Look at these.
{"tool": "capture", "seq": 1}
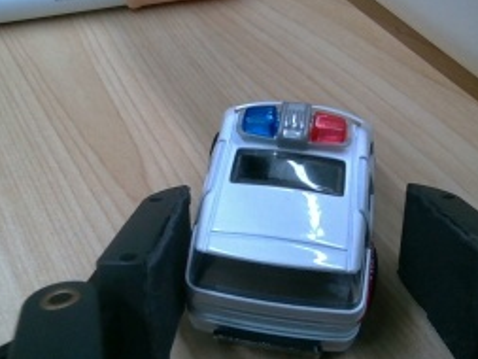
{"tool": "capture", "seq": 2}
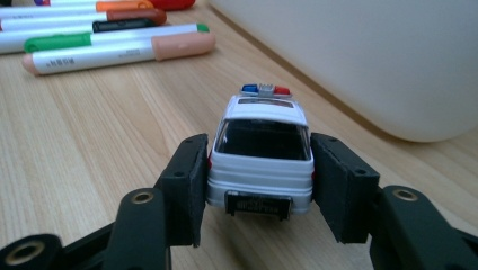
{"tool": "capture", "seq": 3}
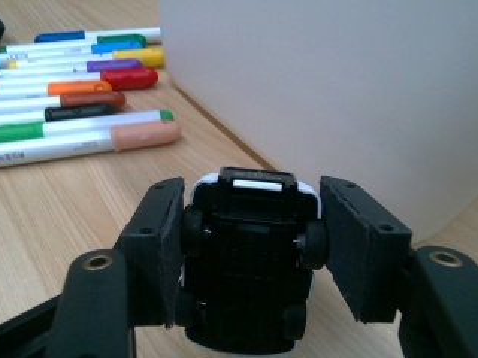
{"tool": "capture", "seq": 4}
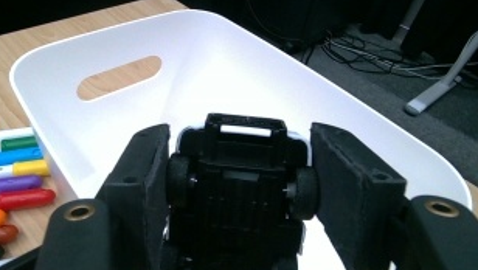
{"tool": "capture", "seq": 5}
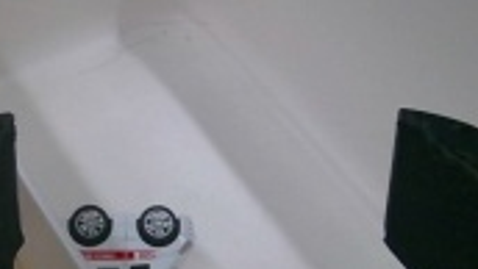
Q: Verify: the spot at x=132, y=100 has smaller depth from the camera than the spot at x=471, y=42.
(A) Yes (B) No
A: (B) No
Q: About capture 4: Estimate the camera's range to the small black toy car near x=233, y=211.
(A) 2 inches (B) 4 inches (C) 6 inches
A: (B) 4 inches
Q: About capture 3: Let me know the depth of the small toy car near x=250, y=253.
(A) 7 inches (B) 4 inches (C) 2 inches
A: (B) 4 inches
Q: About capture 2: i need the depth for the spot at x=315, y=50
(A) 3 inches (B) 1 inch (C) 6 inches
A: (C) 6 inches
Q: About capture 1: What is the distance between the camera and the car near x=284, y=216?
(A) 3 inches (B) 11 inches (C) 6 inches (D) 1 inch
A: (A) 3 inches
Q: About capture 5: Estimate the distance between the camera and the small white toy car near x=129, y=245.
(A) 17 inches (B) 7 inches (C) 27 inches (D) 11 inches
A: (D) 11 inches
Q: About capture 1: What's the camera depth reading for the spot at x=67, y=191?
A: 5 inches.
